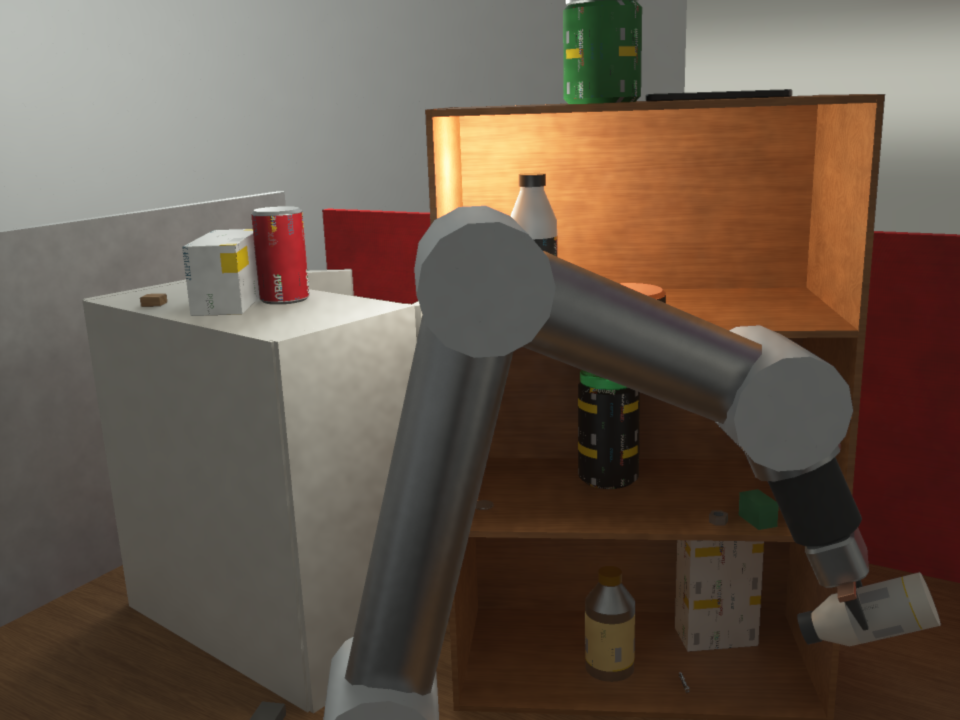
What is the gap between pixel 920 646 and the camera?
4.096ft

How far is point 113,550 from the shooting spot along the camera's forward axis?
5.520 ft

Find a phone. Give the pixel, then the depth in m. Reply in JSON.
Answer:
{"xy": [719, 95], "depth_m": 1.006}

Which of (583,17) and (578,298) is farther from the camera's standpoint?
(583,17)

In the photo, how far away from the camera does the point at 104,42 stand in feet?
11.043

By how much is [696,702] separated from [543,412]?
41.5cm

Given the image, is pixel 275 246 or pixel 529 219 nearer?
pixel 529 219

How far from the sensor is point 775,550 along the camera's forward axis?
1294 mm

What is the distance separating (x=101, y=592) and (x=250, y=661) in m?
0.385

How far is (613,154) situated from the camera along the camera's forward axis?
1.169 metres

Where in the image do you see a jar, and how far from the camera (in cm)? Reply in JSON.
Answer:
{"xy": [607, 432], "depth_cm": 115.5}

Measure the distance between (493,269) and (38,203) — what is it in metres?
3.083

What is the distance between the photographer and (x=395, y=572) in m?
0.796

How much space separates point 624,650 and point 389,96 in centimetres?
355.0

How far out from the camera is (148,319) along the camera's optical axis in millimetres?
1186

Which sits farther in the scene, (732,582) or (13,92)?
(13,92)

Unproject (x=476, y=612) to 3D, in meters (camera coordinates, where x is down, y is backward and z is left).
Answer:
(0.367, -1.343, 0.005)

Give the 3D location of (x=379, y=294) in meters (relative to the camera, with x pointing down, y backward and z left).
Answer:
(-0.132, -1.861, 0.203)

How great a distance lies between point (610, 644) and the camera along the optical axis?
3.835 ft
